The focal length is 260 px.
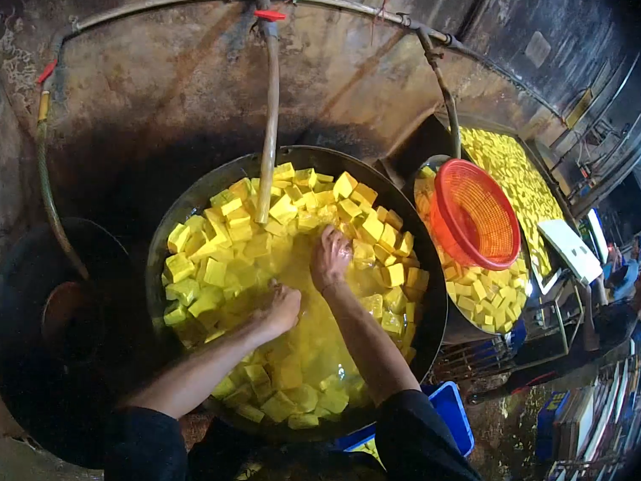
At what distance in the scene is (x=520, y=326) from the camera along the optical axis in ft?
4.277

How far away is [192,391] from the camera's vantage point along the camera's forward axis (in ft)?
0.806

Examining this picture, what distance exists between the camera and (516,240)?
0.580 m

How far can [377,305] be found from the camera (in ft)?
1.723

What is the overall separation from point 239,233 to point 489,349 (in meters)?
1.572

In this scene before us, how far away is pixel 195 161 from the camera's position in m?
0.949

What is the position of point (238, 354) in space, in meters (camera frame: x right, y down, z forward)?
(-0.104, 0.150, 0.308)

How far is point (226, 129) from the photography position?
89.9cm

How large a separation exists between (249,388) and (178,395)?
195 millimetres

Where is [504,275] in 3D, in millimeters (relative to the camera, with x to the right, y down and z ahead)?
(567, 107, 652)

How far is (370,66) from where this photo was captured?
0.844 metres

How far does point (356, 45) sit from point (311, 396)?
3.427 ft

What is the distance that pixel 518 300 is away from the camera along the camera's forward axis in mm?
622

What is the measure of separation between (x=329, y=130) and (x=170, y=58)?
2.489 feet

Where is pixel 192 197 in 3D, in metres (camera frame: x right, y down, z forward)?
(-0.251, -0.085, 0.469)

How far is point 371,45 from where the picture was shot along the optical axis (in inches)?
29.56

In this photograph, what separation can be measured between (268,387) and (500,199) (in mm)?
749

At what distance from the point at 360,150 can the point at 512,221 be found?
3.001 ft
